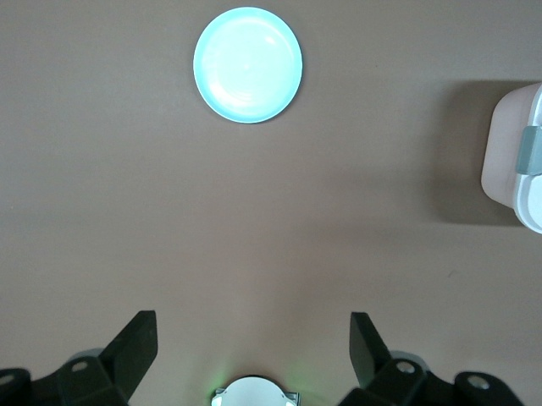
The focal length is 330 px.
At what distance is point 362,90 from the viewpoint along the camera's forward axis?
0.57m

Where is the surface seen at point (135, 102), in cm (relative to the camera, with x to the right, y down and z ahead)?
(-25.0, -18.9, 59.3)

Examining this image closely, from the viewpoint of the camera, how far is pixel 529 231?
0.62m

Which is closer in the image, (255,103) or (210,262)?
(255,103)

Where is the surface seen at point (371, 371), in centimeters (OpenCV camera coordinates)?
(3.5, 6.0, 11.8)

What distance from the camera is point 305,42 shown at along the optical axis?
560 millimetres

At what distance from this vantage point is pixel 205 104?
1.934 feet

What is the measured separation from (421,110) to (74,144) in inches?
25.25

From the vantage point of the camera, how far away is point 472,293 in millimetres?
656

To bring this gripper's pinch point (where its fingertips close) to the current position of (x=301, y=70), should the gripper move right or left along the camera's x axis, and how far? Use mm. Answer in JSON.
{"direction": "right", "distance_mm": 57}

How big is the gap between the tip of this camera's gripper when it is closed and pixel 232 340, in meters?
0.59

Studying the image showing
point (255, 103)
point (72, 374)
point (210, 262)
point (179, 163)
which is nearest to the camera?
point (72, 374)

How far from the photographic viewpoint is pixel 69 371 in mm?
102

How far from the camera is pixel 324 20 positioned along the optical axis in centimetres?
55.0

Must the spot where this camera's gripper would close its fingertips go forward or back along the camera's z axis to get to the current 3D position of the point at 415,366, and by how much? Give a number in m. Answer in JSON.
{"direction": "back", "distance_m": 0.060}

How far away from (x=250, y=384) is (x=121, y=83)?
657 millimetres

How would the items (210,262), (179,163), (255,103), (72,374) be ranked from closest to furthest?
(72,374)
(255,103)
(179,163)
(210,262)

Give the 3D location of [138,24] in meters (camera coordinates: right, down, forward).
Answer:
(-0.234, -0.316, 0.562)

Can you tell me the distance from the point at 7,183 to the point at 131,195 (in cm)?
24.8

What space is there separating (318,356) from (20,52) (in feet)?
2.68

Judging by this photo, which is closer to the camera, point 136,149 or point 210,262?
point 136,149

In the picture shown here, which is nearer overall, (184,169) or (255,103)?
(255,103)

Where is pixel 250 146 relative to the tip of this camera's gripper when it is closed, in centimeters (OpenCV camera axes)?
(-3.3, -17.3, 44.0)

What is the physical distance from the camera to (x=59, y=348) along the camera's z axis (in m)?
0.72

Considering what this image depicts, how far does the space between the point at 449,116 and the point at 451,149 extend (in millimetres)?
59

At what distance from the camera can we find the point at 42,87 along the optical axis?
0.59m

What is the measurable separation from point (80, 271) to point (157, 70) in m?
0.44
